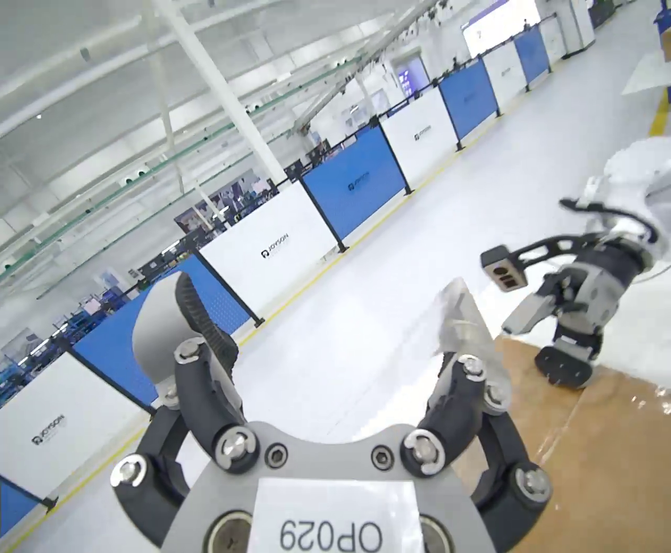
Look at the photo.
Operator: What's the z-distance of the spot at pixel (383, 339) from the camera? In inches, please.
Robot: 66.9 inches
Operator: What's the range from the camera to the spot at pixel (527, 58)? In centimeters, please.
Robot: 438.0 centimeters
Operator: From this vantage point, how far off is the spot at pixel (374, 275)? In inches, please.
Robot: 96.8 inches
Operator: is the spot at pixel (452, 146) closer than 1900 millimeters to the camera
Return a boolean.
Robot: false
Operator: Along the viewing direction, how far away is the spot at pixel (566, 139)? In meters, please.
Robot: 2.493 meters
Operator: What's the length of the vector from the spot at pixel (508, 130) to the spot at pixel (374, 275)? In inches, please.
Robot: 139.8 inches
